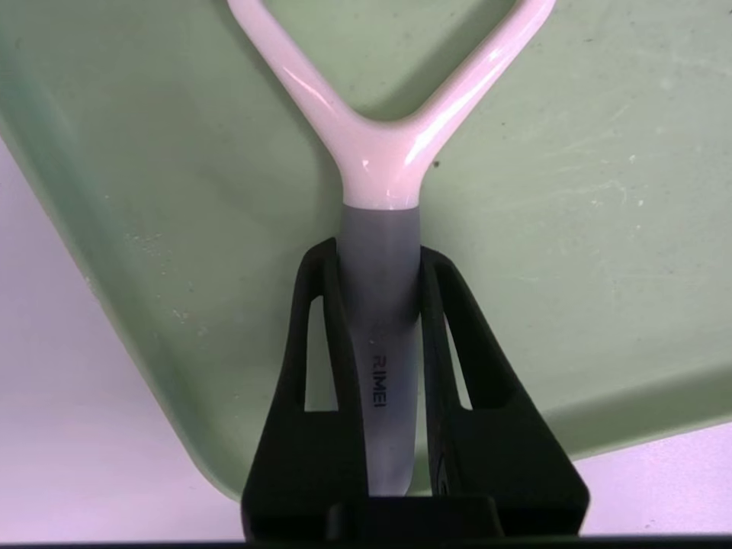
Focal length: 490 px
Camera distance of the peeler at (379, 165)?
4.8 inches
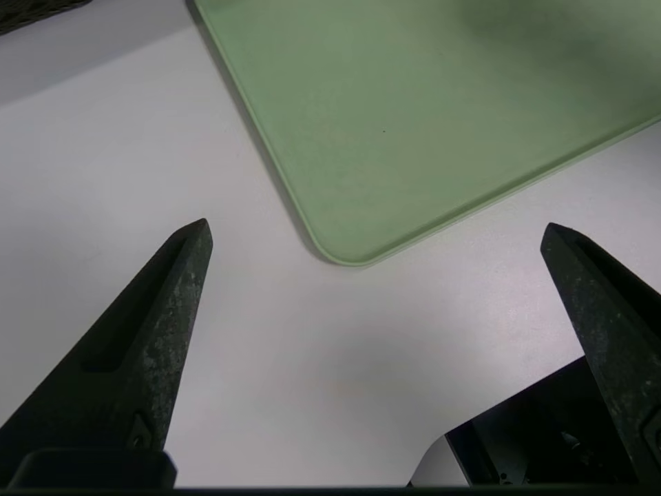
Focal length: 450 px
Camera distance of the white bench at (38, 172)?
13.0 inches
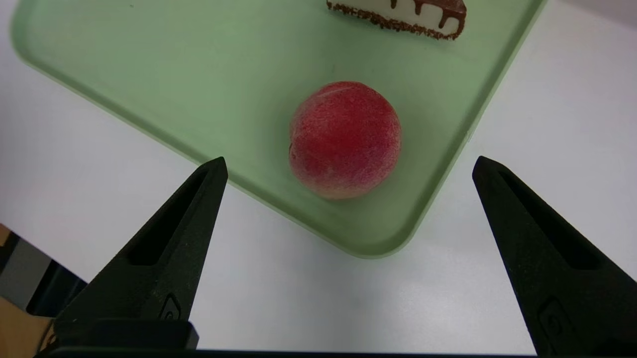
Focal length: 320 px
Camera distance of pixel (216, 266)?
10.2 inches
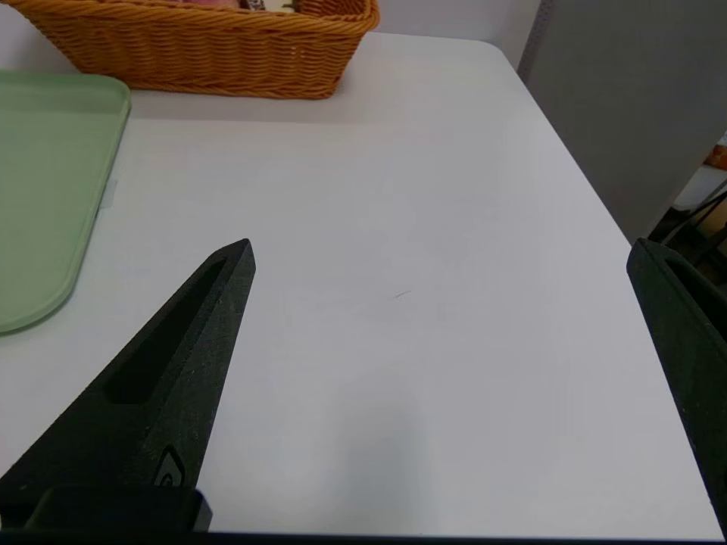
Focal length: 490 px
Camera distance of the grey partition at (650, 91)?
29.1 inches
